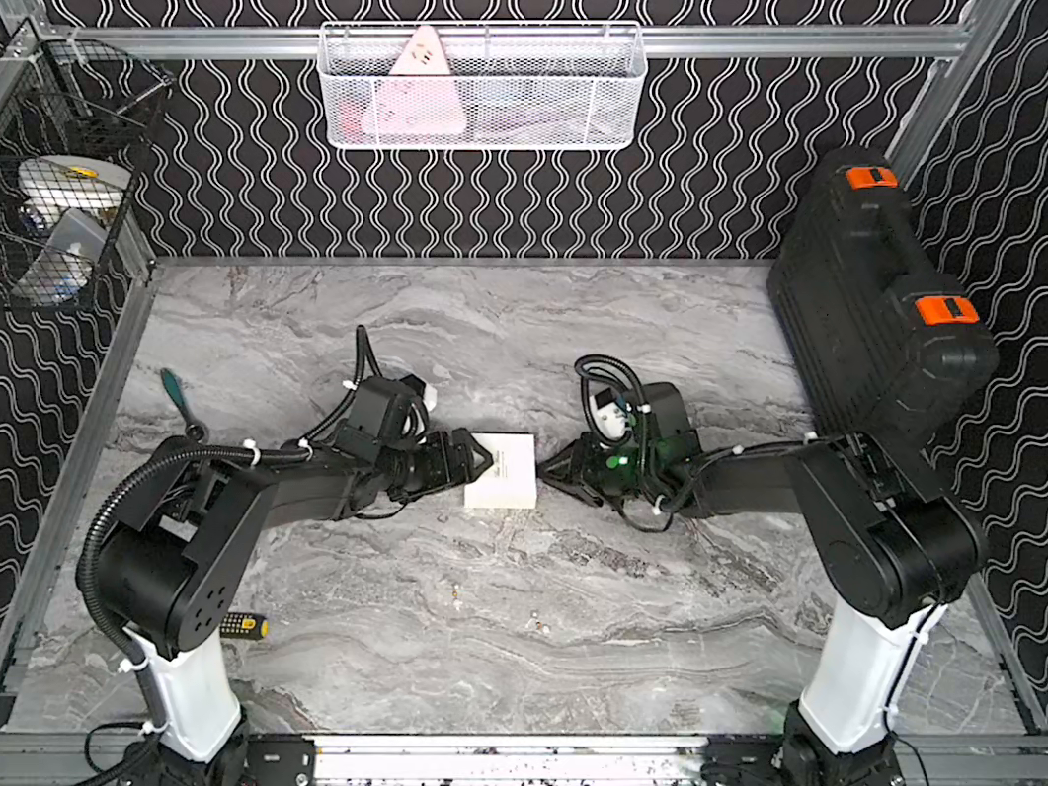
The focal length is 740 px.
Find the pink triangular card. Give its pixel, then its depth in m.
(422, 95), 0.879 m
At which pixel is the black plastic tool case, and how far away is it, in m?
(850, 280), 0.927 m
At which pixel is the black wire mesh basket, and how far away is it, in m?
(40, 207), 0.840 m
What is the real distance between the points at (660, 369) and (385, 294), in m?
0.443
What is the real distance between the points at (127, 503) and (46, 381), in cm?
58.3
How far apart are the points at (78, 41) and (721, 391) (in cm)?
98.5
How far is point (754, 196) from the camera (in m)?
1.169
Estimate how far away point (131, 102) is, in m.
0.935
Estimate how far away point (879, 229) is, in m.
0.925
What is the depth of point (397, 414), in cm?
79.3
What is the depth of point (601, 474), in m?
0.878
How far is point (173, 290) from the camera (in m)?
1.190
